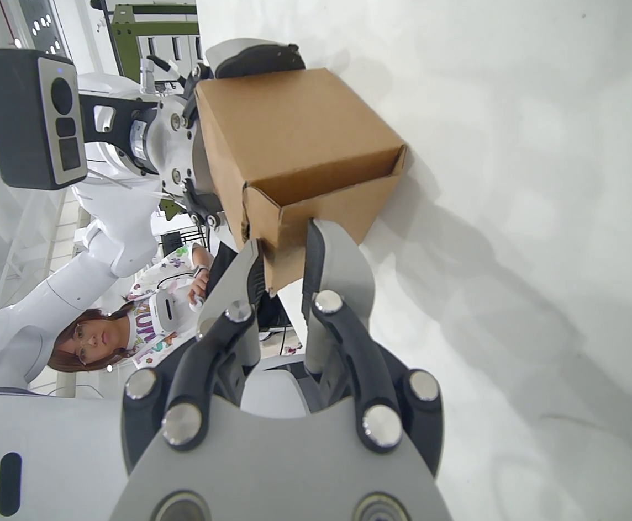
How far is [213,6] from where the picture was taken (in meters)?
0.303

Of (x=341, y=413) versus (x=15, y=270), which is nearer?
(x=341, y=413)

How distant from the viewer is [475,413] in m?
0.140

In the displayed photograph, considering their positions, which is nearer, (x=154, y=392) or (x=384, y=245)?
(x=154, y=392)

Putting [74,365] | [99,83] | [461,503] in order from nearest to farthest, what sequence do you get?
1. [461,503]
2. [99,83]
3. [74,365]

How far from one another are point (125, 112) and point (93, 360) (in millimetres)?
933

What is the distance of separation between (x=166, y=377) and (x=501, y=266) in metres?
0.122

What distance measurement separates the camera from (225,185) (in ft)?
0.442

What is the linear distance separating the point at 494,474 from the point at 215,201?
237 mm

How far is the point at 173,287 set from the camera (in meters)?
0.937

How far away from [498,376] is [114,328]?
1.062 metres

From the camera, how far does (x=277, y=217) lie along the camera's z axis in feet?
0.347

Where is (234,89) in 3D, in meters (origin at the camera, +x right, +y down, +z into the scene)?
(-0.044, -0.091, 0.129)

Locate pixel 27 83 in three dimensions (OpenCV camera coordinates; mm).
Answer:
(-127, -77, 90)

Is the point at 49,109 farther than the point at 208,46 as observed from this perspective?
No

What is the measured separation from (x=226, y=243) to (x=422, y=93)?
15.2 centimetres

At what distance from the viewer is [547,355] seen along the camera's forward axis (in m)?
0.099

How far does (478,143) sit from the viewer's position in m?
0.096

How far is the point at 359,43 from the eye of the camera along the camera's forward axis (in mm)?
128

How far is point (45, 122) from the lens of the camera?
0.103 meters

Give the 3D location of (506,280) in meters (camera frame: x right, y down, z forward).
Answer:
(0.074, 0.007, 0.105)

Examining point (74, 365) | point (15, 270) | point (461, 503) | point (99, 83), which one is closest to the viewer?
point (461, 503)

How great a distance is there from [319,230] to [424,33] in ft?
0.299
